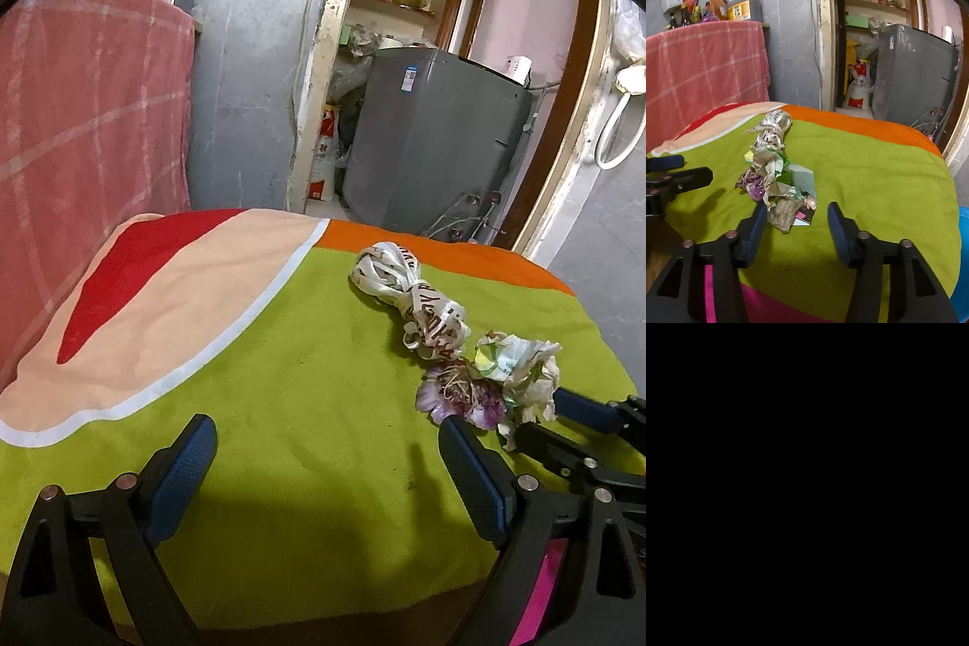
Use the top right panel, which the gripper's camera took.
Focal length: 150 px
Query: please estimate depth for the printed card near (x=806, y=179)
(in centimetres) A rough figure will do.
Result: About 13 centimetres from the camera.
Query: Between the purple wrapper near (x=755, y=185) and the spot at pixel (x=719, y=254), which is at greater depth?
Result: the purple wrapper near (x=755, y=185)
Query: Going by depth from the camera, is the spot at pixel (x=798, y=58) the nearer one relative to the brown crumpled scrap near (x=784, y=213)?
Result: No.
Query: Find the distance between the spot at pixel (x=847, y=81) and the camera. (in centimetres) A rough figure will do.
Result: Its depth is about 132 centimetres.
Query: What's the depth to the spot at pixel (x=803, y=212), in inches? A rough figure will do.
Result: About 5 inches from the camera.
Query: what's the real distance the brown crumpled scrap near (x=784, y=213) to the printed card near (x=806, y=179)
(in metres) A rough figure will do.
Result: approx 0.03 metres
